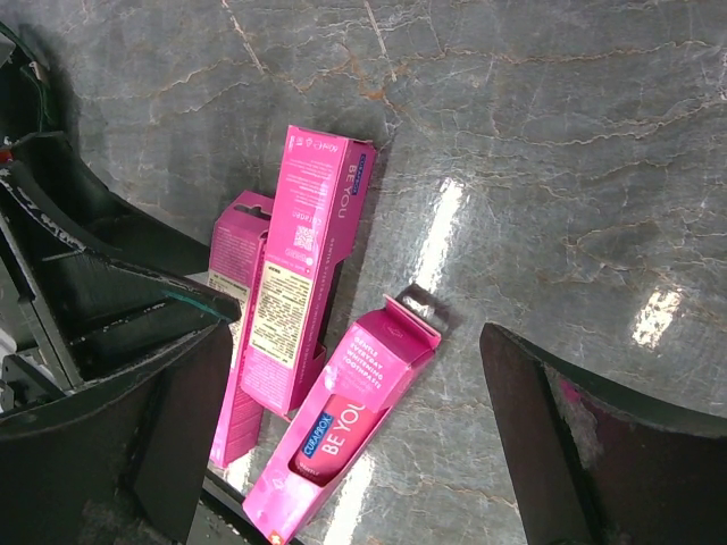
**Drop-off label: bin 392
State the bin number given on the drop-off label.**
The drop-off label says bin 392.

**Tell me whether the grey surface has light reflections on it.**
Yes, bright reflections show on the grey surface.

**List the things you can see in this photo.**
There are pink Curaprox Be You toothpaste cartons on a grey veined surface, with black gripper parts around the edges.

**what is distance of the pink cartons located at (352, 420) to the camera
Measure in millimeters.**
245 millimeters

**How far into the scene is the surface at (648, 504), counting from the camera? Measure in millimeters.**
64 millimeters

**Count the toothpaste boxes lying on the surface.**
Three boxes

